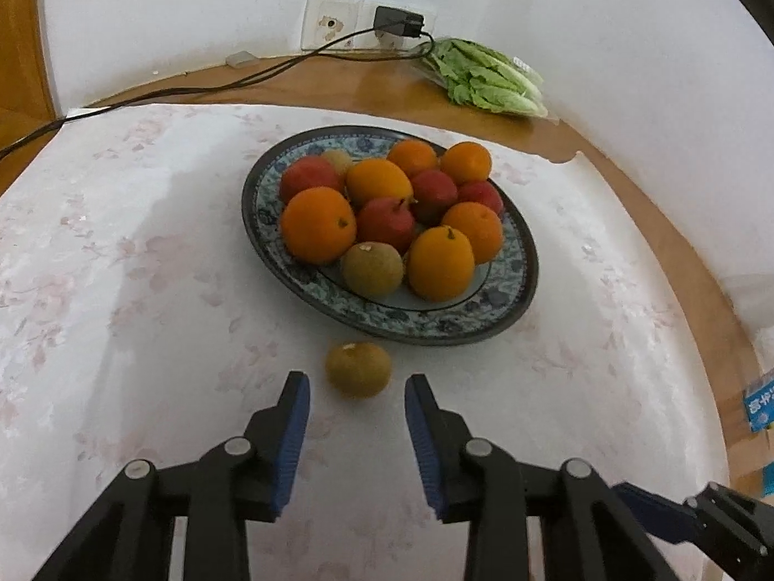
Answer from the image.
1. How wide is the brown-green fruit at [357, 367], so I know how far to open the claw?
About 24 mm.
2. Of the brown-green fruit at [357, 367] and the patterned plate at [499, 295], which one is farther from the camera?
The patterned plate, it's more distant.
